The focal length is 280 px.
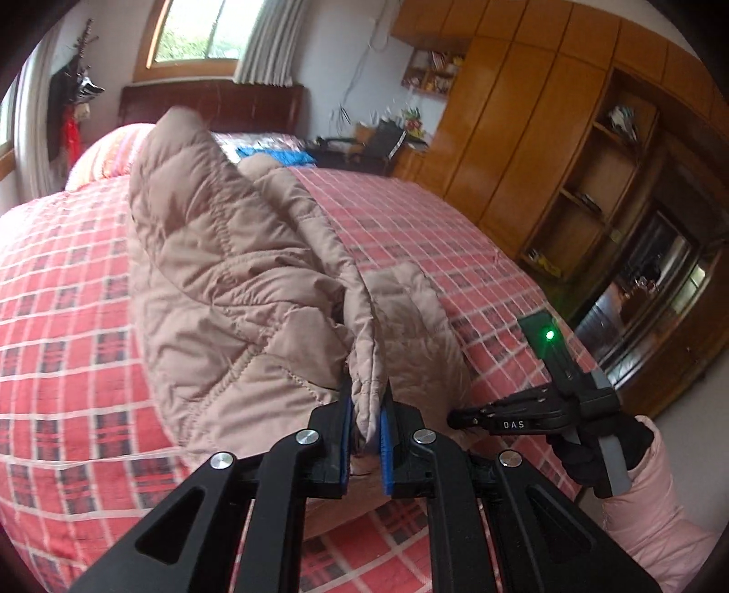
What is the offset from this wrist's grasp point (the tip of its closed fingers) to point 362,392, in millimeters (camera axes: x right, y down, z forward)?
(0, -7, -36)

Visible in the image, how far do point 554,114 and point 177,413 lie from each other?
6.220ft

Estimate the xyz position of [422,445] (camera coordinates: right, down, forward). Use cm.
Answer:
(1.6, 3.7, 7.0)

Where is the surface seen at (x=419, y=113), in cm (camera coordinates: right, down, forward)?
(60.6, -213.8, 243.4)

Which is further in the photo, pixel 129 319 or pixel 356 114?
pixel 356 114

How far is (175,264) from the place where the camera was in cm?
14.0

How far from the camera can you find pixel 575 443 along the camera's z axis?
0.588 ft

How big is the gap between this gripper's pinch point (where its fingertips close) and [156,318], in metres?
0.12

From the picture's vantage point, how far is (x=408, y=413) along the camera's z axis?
88 mm

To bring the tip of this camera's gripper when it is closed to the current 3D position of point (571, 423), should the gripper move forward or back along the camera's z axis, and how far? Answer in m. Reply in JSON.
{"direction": "forward", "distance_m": 0.032}

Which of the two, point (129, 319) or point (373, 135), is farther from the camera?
point (373, 135)

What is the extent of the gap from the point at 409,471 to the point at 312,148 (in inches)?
100.87

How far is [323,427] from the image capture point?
0.264 feet

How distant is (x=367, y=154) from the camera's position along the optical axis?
6.802 ft

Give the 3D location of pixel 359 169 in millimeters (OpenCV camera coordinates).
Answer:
(-27, -1127, 2016)

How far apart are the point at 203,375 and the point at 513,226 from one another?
1.74 meters

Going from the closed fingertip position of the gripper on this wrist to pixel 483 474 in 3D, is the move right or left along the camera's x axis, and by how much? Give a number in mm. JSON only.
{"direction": "right", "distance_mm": 33}

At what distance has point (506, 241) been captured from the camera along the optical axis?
4.982 ft

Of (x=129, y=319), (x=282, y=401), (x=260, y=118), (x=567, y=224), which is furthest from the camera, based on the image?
(x=260, y=118)

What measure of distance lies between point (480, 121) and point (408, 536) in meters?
2.04

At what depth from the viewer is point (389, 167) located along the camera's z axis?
2108 millimetres

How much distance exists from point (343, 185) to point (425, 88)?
2433 millimetres

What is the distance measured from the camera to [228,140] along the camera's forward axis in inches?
67.26

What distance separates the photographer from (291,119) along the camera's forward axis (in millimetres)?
2087

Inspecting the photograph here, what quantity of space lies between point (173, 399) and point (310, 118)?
9.483 feet

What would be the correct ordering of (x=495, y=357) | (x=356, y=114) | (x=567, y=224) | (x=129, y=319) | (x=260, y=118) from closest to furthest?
(x=129, y=319) → (x=495, y=357) → (x=567, y=224) → (x=260, y=118) → (x=356, y=114)

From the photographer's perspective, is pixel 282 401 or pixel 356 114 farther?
pixel 356 114
